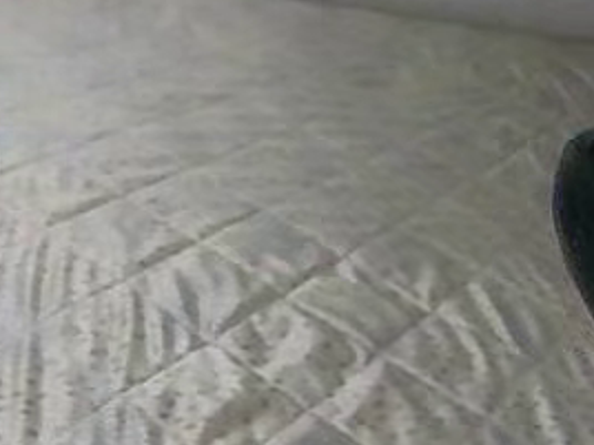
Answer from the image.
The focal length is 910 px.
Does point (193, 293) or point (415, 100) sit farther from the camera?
Point (415, 100).
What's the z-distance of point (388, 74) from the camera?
131.0 centimeters.
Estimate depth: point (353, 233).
91.6 centimeters.
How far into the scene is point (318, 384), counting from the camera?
72.1 centimeters.
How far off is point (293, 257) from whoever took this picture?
85.6 centimeters.
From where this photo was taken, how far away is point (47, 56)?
108.3 centimeters.
